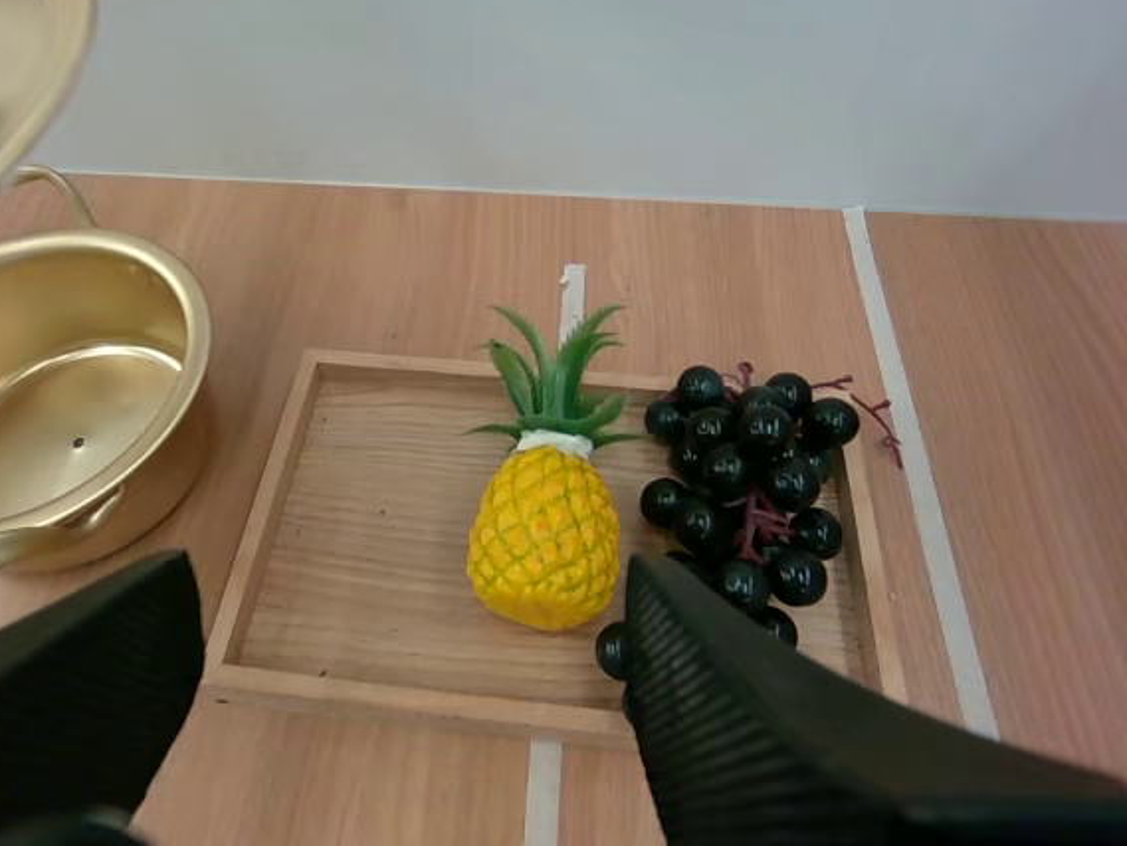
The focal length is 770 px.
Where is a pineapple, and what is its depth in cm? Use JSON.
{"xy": [543, 557], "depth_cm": 26.7}
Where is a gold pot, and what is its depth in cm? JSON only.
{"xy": [32, 419], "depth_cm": 37.8}
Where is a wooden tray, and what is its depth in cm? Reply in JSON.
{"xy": [349, 613], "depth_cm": 31.4}
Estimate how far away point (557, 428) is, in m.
0.306
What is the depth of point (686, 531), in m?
0.298
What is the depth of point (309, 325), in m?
0.416
